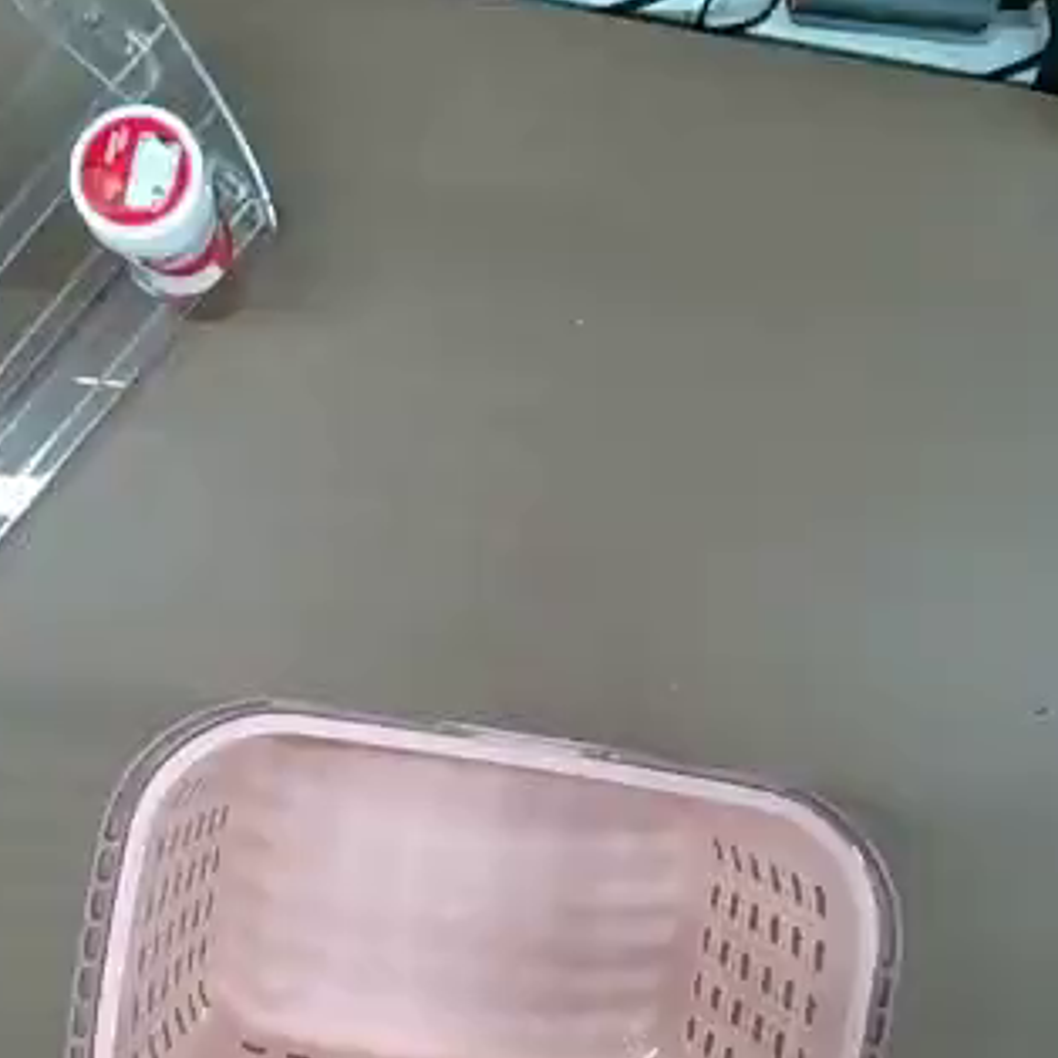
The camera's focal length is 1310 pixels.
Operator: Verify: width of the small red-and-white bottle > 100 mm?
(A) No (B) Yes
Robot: A
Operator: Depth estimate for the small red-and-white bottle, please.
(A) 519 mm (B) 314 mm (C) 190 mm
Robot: A
